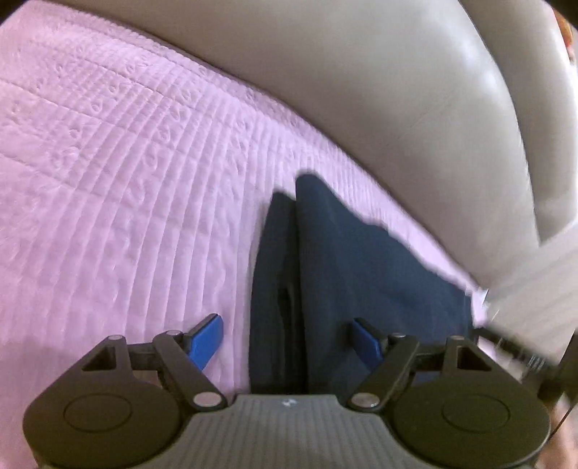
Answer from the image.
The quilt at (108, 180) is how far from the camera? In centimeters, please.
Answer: 13.9
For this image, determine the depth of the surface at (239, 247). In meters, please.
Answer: 0.191
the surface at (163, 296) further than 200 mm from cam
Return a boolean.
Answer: False
